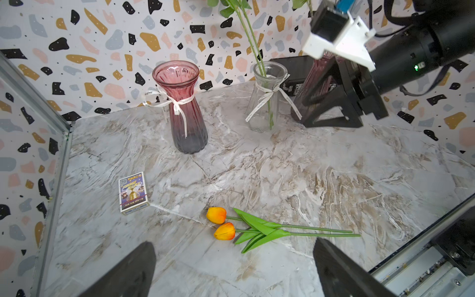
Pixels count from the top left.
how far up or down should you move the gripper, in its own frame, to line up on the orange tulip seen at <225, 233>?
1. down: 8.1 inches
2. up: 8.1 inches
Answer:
1
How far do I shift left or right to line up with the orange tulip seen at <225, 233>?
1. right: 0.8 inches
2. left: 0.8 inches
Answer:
2
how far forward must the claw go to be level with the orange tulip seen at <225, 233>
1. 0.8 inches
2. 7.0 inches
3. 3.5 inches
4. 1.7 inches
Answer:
2
